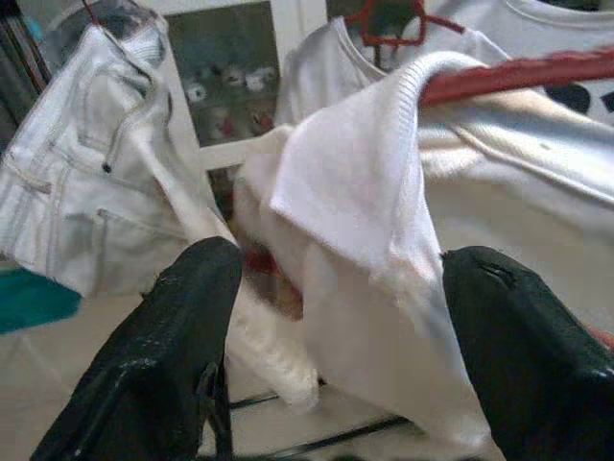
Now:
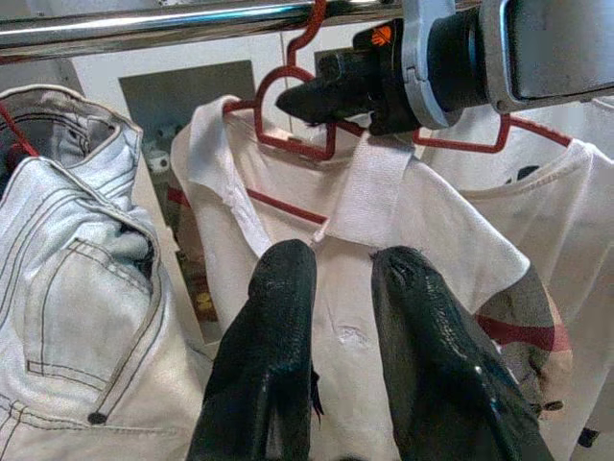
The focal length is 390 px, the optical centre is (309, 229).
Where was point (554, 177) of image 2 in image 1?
hidden
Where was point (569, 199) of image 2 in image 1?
hidden
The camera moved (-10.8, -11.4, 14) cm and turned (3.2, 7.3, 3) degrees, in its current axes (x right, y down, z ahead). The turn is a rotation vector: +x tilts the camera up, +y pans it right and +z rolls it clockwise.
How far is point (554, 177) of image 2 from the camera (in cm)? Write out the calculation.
Same point in image 1: hidden, so can't triangulate
Estimated depth ≈ 33.3 cm
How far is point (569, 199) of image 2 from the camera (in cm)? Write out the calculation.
Same point in image 1: hidden, so can't triangulate
Estimated depth ≈ 33.6 cm
